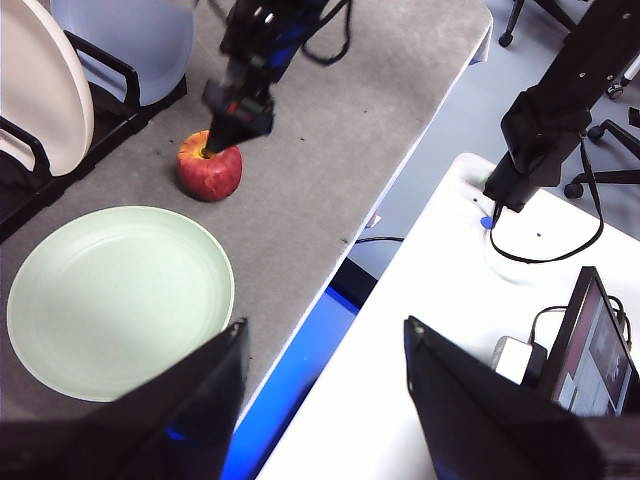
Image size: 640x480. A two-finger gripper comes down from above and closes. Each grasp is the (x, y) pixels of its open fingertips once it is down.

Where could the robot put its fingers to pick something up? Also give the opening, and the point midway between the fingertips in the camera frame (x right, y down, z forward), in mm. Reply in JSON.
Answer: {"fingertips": [[574, 237], [593, 250]], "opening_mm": 27, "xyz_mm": [327, 4, 582]}

